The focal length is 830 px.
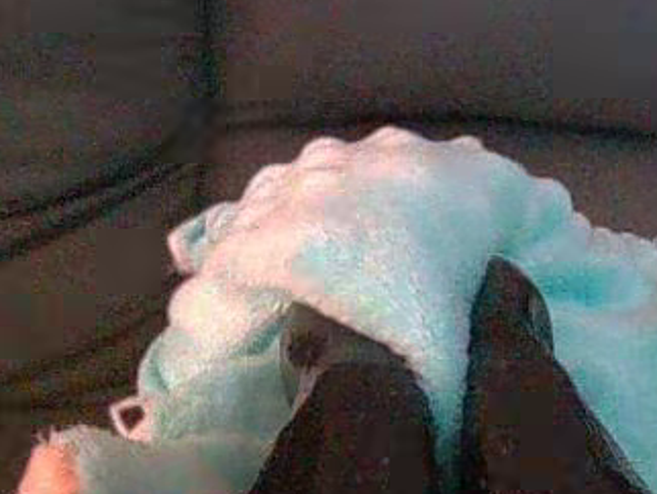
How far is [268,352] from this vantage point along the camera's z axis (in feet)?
0.342

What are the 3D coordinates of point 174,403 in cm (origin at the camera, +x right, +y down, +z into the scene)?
(-2.0, 2.1, 10.9)

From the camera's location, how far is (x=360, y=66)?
644mm

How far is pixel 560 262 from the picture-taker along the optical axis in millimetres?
124

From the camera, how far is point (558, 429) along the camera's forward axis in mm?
69

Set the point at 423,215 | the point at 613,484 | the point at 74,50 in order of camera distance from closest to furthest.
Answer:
the point at 613,484 < the point at 423,215 < the point at 74,50

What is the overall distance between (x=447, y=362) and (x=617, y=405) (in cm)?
3.3

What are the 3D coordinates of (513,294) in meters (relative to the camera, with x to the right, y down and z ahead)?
(0.021, 0.005, 0.093)

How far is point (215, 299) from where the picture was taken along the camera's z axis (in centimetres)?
10.9

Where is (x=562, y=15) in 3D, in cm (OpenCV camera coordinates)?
(17.5, -17.4, 61.2)

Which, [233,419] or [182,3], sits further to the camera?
[182,3]

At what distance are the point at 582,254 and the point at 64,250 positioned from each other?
0.575 m

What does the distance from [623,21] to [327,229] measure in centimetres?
59.1

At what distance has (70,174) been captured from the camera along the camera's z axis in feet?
2.104

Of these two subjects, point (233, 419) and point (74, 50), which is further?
point (74, 50)

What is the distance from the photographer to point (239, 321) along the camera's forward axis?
0.344 feet

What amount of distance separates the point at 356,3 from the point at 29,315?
34.5 centimetres

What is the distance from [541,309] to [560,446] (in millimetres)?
29

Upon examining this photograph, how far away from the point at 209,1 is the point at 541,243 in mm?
569

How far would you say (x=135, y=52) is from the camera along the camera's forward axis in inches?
24.88

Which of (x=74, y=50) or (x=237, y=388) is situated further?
(x=74, y=50)

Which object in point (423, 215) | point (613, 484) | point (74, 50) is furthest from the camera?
point (74, 50)

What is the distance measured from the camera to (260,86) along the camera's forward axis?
0.668m
